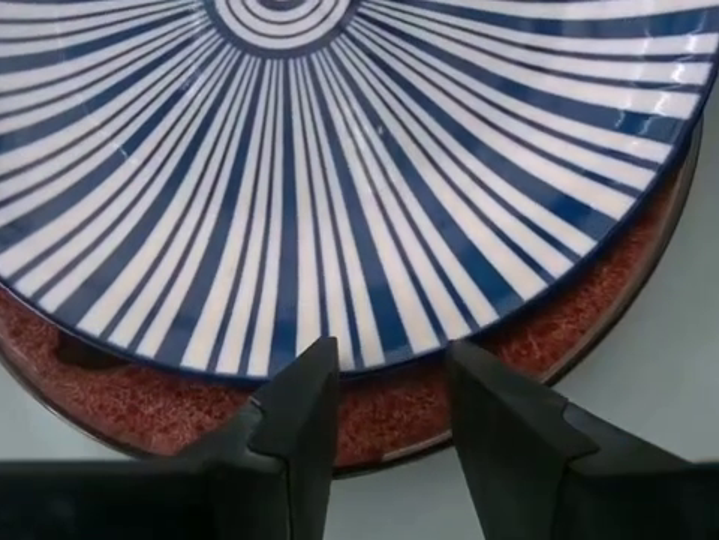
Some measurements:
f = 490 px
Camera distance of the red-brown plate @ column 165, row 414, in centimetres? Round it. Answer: Looks like 12 cm.
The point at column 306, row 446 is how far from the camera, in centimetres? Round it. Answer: Roughly 7 cm.
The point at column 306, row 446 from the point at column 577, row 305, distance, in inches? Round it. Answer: 3 in
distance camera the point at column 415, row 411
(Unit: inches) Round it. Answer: Close to 4 in.
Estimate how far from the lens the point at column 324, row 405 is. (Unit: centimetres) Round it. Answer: It's roughly 8 cm from the lens.
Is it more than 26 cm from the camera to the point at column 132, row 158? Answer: Nope.
